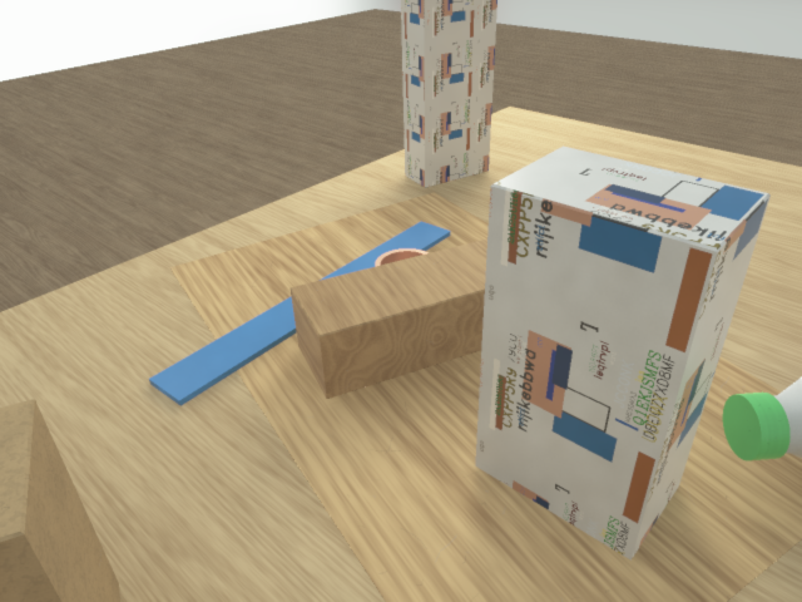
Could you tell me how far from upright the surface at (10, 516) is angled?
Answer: 90°.
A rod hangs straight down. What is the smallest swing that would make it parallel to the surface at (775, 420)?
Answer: 53°.
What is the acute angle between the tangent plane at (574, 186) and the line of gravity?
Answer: 90°.
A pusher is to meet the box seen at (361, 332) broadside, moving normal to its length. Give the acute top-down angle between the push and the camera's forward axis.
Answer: 25°.
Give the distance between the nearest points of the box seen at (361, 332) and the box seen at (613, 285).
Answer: 0.059 m.
